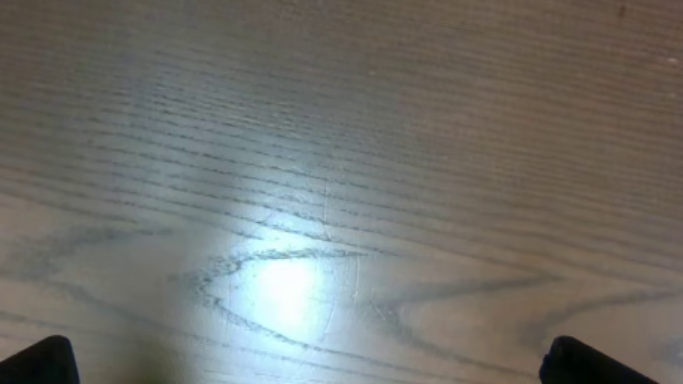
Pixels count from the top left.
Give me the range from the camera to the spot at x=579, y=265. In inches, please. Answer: about 11.4 inches
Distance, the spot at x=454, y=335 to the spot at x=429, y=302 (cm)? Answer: about 3.2 centimeters
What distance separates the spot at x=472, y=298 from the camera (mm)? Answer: about 294 millimeters
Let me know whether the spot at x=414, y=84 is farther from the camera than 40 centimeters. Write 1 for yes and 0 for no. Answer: 0
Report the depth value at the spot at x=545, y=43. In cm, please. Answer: about 23.4 centimeters
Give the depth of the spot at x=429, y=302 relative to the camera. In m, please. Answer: about 0.292 meters
